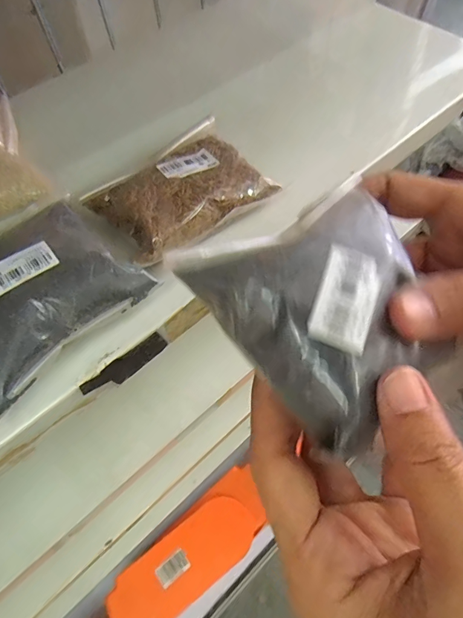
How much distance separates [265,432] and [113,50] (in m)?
0.355

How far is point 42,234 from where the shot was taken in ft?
0.605

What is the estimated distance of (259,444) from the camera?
13.4 centimetres

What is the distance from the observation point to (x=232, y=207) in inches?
8.37

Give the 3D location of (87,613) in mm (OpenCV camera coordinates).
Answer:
(-253, 533, 681)

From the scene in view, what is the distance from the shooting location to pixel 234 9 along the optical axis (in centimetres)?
37.3

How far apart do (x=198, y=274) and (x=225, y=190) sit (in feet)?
0.318

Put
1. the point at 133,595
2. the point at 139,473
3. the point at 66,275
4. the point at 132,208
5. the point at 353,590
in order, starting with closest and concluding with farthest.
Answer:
the point at 353,590, the point at 66,275, the point at 132,208, the point at 139,473, the point at 133,595

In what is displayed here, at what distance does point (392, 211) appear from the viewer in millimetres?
177

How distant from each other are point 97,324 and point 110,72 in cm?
26.2

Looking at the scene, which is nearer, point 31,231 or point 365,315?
point 365,315

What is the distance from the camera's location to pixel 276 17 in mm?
359

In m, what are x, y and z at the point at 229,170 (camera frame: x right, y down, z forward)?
(-0.001, -0.079, 0.221)

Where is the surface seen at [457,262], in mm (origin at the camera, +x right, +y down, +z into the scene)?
(96, -20, 164)

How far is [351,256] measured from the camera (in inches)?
5.08

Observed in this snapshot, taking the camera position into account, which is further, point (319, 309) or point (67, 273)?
point (67, 273)

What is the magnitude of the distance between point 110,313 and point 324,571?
128 millimetres

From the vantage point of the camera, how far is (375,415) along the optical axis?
0.118 m

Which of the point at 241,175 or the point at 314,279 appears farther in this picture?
the point at 241,175

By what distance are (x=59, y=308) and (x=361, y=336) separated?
0.125 meters

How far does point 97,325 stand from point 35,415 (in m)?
0.048

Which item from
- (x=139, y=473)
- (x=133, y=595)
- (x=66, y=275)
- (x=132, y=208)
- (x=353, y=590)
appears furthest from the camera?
(x=133, y=595)

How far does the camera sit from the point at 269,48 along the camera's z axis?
0.337 m
